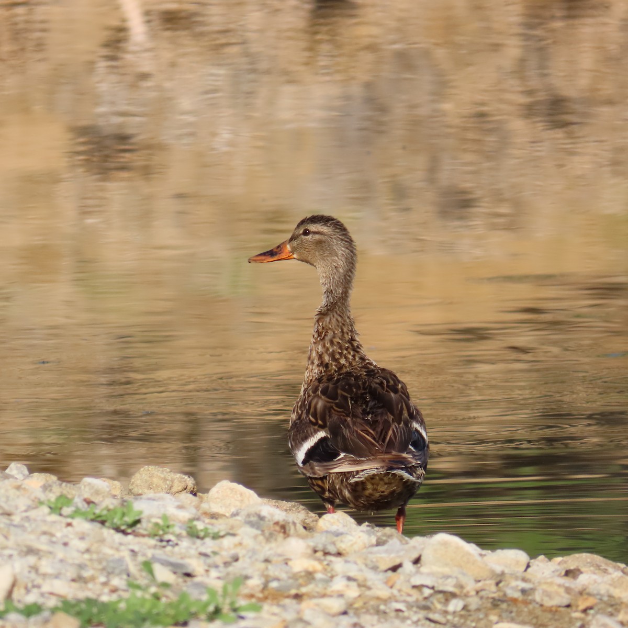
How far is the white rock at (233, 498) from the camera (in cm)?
1296.9
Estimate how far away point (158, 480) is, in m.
14.375
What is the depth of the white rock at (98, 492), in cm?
1206.2
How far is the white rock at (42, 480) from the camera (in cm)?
1346.9
